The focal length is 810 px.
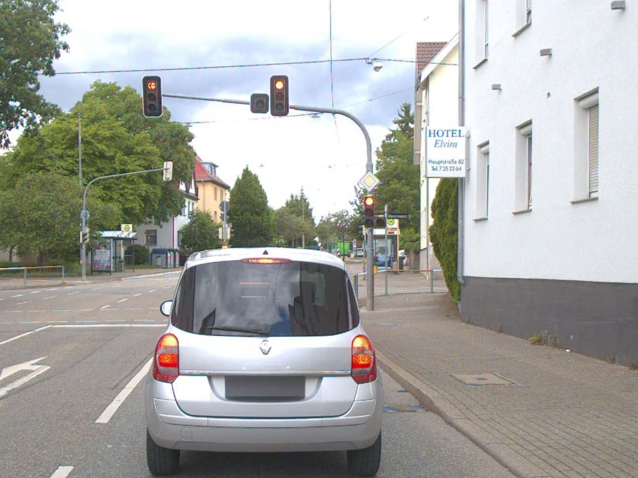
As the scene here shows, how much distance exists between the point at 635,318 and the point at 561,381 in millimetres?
1663

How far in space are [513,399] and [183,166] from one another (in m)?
62.8

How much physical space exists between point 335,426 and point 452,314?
14.1 m

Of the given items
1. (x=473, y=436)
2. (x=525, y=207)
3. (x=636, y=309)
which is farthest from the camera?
(x=525, y=207)

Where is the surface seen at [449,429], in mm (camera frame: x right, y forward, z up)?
(1160, 7271, -1624)

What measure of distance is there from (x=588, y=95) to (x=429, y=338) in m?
4.71

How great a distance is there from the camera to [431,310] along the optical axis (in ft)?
69.1

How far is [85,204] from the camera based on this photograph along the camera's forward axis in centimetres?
4610

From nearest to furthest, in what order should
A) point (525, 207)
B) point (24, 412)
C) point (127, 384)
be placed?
point (24, 412) < point (127, 384) < point (525, 207)

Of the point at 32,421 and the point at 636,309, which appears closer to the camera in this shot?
the point at 32,421

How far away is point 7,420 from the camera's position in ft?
23.9

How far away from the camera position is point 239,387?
5271mm

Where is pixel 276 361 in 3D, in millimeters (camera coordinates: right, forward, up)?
(-275, 5223, -759)

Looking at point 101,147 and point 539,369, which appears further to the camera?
point 101,147

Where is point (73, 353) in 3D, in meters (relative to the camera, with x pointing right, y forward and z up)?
(-3.85, 12.45, -1.72)

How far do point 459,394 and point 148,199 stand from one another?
5863cm

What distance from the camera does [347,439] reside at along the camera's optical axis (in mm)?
5183

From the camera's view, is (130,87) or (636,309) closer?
(636,309)

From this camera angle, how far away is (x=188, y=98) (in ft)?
72.3

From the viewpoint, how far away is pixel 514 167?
47.2 ft

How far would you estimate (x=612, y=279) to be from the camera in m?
10.7

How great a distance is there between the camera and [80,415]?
7671 mm

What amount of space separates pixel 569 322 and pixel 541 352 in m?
0.76
